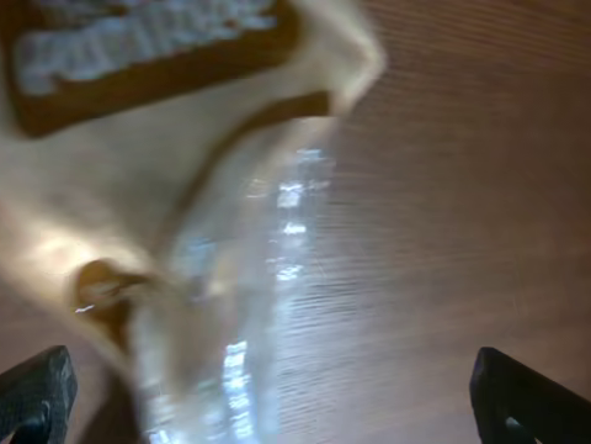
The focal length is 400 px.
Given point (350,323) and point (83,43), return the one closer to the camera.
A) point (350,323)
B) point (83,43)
B
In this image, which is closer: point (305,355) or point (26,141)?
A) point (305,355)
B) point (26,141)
B
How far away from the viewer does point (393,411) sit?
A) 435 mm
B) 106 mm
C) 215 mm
C
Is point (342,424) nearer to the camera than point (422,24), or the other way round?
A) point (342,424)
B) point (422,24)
B
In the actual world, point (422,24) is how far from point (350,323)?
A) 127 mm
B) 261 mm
A
